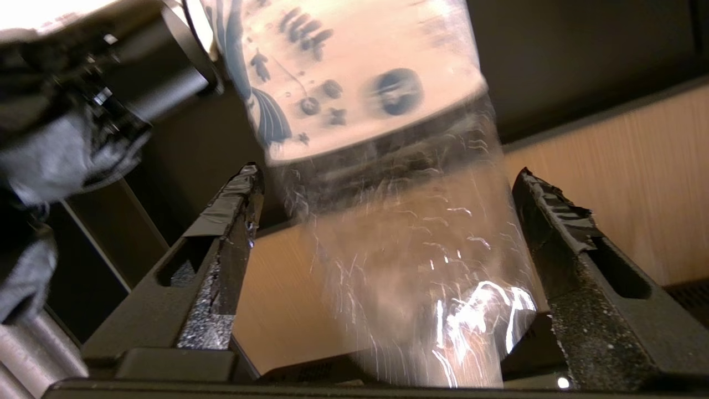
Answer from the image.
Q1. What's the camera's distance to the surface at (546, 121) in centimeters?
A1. 41.9 cm

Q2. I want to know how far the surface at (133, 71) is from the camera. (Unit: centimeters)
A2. 19.1 cm

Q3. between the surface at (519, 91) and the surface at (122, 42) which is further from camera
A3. The surface at (519, 91)

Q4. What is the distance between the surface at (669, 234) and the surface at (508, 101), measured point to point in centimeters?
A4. 26.2 cm

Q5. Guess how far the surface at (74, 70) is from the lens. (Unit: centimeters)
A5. 18.4 cm

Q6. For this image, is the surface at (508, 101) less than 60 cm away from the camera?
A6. Yes

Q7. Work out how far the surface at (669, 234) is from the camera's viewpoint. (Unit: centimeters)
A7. 43.5 cm

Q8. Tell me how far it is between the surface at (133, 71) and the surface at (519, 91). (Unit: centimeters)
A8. 38.3 cm

